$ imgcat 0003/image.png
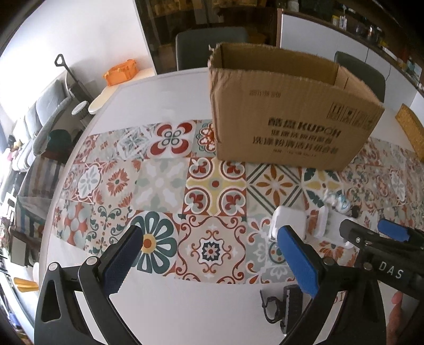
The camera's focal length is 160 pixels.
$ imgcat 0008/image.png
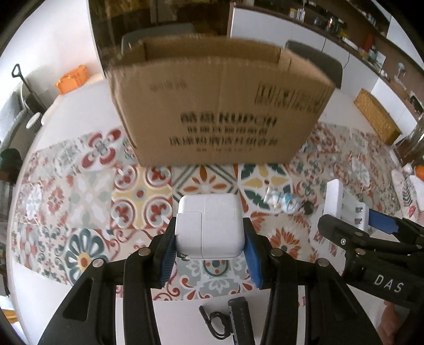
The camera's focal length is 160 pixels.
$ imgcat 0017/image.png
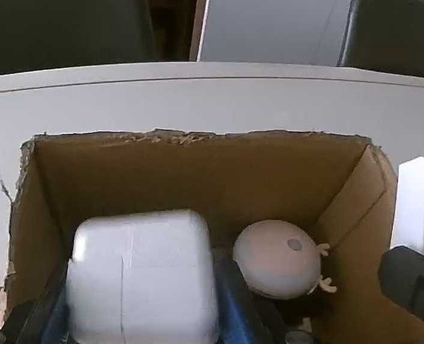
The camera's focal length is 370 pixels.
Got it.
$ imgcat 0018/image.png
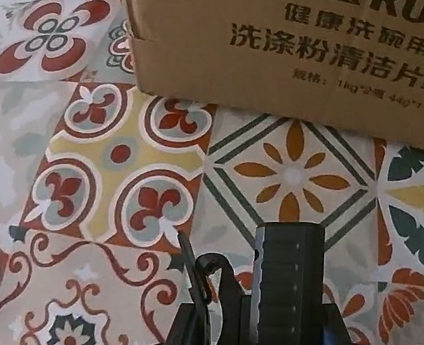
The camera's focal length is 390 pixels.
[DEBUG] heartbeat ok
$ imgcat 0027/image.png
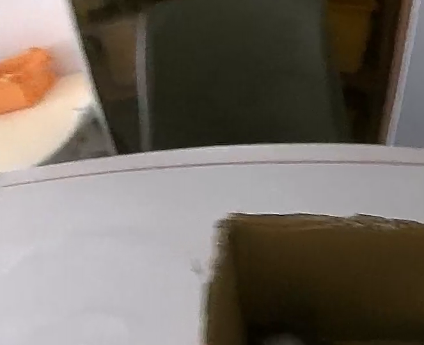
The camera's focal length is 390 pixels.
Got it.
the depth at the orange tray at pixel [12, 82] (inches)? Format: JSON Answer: {"estimate_in": 48.9}
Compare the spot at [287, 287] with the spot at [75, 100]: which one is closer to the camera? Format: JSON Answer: {"estimate": "spot at [287, 287]"}
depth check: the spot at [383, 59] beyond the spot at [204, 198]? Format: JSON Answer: {"estimate": true}
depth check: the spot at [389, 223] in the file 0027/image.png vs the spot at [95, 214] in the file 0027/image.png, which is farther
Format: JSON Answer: {"estimate": "spot at [95, 214] in the file 0027/image.png"}
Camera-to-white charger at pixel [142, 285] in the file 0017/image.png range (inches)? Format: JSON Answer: {"estimate_in": 3.7}
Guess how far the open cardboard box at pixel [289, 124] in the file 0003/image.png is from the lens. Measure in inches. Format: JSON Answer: {"estimate_in": 6.6}
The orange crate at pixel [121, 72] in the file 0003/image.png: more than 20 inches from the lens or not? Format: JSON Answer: {"estimate": true}
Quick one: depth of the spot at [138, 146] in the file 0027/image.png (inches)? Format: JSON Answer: {"estimate_in": 52.4}
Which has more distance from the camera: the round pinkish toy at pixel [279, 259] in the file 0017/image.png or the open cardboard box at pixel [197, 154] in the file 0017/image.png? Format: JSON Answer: {"estimate": "round pinkish toy"}
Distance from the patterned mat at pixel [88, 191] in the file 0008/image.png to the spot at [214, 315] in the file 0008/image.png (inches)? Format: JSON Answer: {"estimate_in": 9.8}
